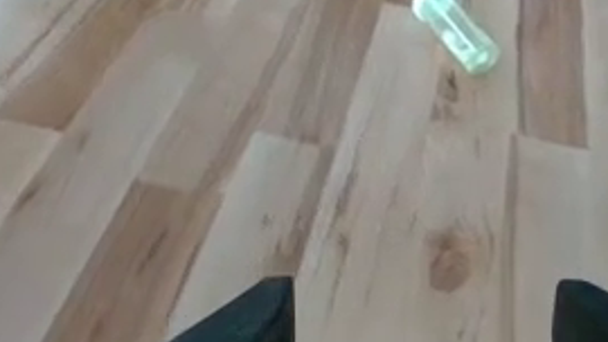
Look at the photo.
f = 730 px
(1) Checking: how far is the point at column 537, row 320 from my camera right now (cm)?
Solution: The camera is 30.9 cm from the point at column 537, row 320.
(2) Camera-to-point at column 183, row 221 range (cm)?
Solution: That's 33.7 cm.
(3) Could you check which is nearer to the camera, the point at column 52, row 10 or the point at column 415, row 154?
Solution: The point at column 415, row 154 is nearer the lens.
(4) i need the depth for the point at column 417, row 106
Answer in cm.
Solution: Roughly 40.4 cm from the viewpoint.
(5) Range to the point at column 163, row 176 (cm)?
Solution: Roughly 35.5 cm from the viewpoint.
(6) What's the depth of the point at column 28, row 338 in this frame (cm)?
Solution: It's about 29.1 cm away.
